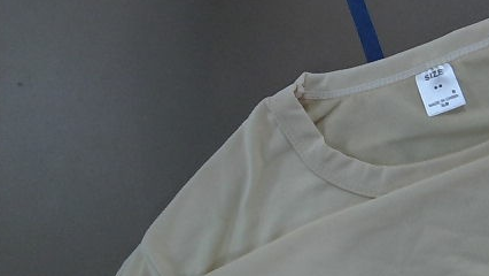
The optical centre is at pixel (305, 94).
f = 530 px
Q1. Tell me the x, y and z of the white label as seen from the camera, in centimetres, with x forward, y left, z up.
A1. (28.8, -7.3, 0.2)

